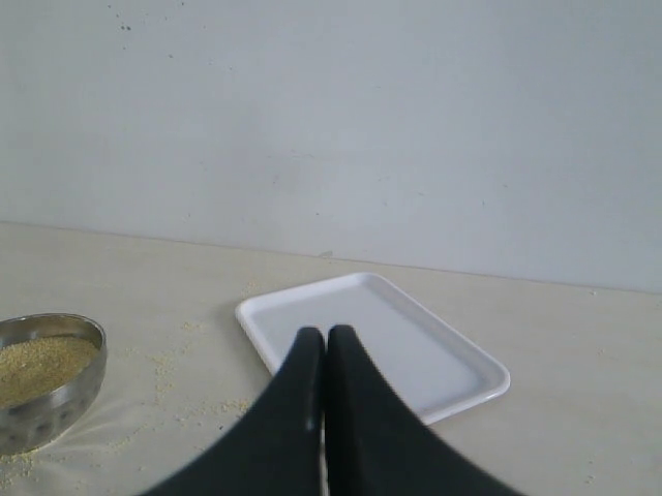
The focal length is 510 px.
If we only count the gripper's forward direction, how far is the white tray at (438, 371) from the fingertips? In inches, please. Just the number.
12.0
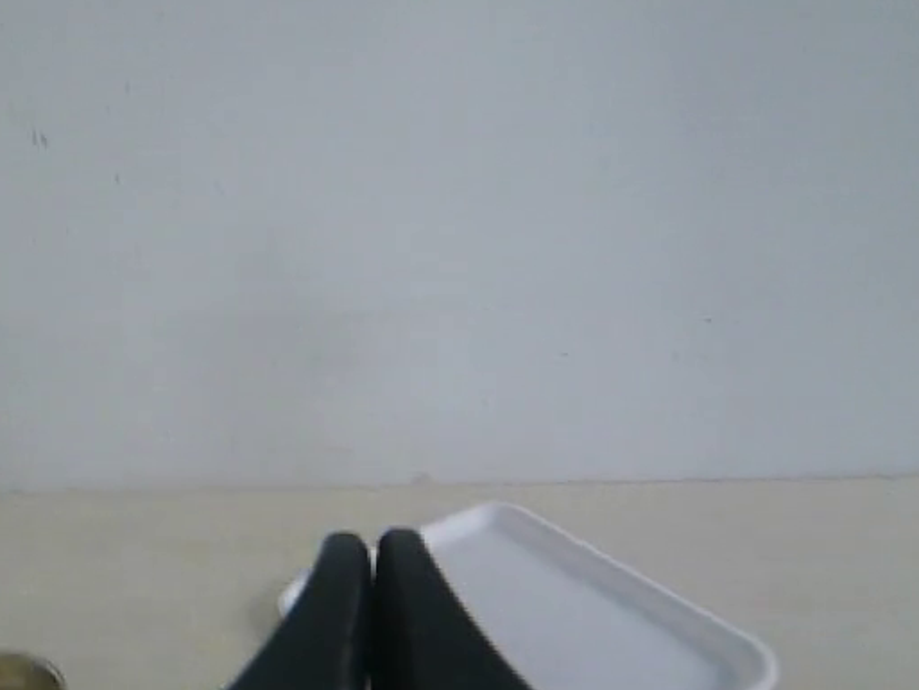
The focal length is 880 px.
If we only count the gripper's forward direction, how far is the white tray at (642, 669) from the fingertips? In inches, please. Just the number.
11.2
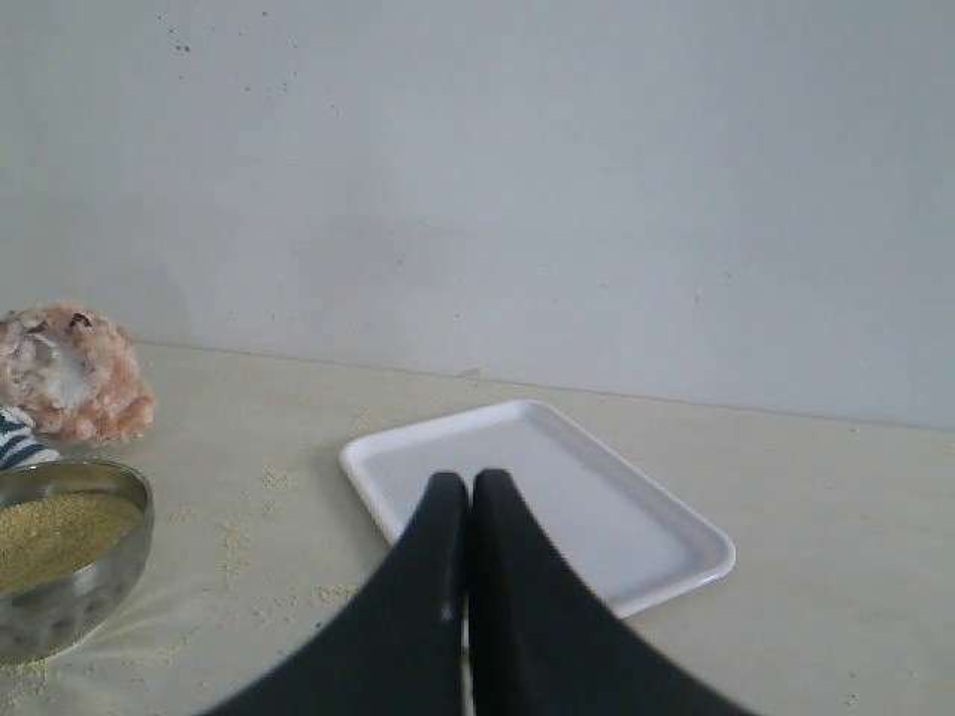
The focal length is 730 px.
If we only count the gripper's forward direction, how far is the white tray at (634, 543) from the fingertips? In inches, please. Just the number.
11.9
